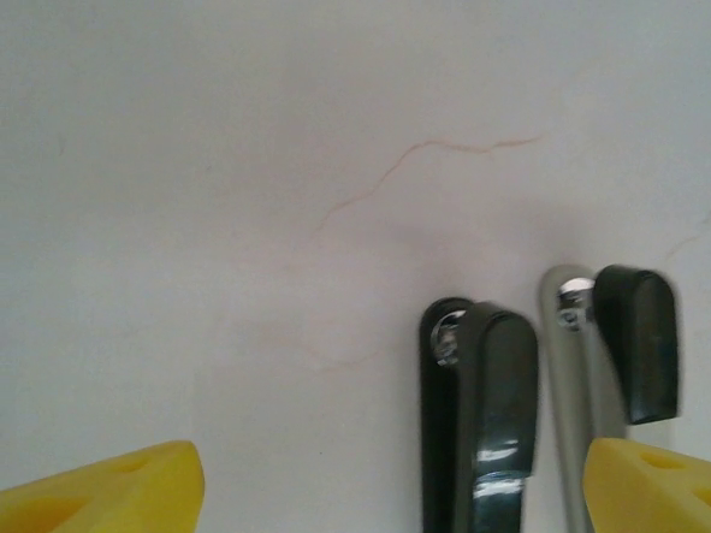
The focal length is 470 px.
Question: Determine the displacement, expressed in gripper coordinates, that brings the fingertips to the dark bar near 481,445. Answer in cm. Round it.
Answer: 3 cm right; 6 cm down; 6 cm forward

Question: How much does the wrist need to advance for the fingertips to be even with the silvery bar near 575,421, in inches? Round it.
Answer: about 5 in

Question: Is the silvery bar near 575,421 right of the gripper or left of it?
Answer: right

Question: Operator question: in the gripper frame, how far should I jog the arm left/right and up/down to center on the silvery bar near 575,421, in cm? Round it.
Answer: 9 cm right; 9 cm down

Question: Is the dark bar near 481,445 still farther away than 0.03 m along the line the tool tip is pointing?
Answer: yes

